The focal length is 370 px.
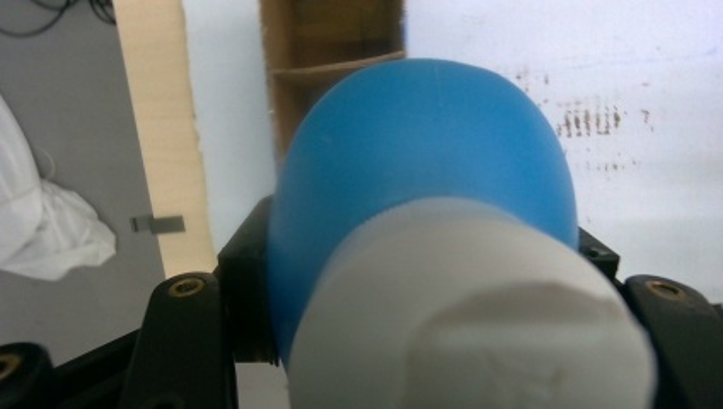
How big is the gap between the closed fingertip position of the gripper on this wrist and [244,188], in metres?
0.37

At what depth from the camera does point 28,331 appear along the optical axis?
4.073 feet

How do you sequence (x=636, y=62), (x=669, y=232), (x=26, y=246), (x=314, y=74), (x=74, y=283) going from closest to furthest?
(x=314, y=74)
(x=636, y=62)
(x=669, y=232)
(x=26, y=246)
(x=74, y=283)

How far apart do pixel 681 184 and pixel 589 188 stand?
109mm

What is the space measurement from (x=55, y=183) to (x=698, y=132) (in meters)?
1.52

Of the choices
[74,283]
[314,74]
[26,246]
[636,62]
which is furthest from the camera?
[74,283]

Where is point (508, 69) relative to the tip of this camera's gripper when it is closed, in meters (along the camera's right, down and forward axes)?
(0.155, -0.160, 0.300)

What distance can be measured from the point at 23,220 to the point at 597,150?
1417mm

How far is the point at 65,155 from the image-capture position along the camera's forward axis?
3.691 feet

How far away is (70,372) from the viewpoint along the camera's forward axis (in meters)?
0.07

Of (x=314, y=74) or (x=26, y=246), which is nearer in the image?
(x=314, y=74)

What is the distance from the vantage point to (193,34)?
41.4cm

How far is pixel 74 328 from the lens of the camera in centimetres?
122.7

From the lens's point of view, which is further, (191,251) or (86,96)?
(86,96)

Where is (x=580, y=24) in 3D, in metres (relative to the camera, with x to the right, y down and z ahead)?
(0.240, -0.198, 0.403)

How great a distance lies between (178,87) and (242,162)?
11.4cm

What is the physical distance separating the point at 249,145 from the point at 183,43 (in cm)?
13.5

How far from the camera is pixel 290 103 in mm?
319

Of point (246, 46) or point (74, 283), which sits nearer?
point (246, 46)

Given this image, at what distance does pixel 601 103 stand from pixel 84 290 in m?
1.47

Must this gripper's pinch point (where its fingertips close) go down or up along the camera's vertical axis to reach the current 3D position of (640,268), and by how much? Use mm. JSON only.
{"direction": "down", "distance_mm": 72}

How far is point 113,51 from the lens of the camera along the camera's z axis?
108.2 centimetres

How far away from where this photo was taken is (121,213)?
3.770 ft

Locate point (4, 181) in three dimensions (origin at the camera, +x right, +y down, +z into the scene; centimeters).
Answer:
(-103.0, -6.8, 106.0)

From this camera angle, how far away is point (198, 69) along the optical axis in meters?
0.42

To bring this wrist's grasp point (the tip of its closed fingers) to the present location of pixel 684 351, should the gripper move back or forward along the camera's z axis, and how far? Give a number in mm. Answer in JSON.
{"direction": "back", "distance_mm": 47}

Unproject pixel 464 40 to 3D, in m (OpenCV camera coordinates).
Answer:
(0.114, -0.183, 0.408)
